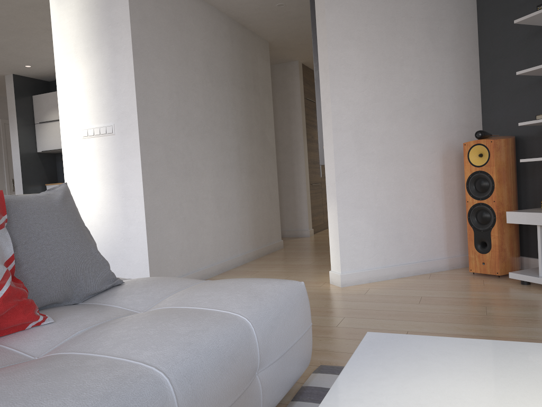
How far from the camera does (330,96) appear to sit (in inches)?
135

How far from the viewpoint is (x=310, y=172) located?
692cm

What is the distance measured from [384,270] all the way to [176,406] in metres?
2.79

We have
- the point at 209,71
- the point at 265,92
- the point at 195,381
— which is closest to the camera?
the point at 195,381

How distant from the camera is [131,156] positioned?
341 cm

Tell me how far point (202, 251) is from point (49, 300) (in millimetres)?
2570

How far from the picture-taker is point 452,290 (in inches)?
124

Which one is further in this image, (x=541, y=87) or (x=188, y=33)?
(x=188, y=33)

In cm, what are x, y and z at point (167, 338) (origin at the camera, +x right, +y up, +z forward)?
(-26, -34, 118)

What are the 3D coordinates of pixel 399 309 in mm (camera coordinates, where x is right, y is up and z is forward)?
(765, -630, 2786)

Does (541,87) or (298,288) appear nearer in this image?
(298,288)

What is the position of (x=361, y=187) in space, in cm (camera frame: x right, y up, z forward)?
(68, 12, 352)

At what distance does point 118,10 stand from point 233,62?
159 centimetres

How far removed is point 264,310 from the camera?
59.0 inches

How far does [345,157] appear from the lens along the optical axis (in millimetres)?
3467

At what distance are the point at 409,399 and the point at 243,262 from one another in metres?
4.06

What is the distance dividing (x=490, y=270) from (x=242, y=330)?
2.70 meters

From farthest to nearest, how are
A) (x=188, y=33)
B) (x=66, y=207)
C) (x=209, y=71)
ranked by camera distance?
(x=209, y=71) → (x=188, y=33) → (x=66, y=207)

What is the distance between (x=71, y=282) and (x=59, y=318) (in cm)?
24

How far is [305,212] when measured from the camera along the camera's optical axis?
6.72 m

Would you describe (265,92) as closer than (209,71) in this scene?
No

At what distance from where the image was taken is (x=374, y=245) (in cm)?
357

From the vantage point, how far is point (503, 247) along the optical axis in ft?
11.2
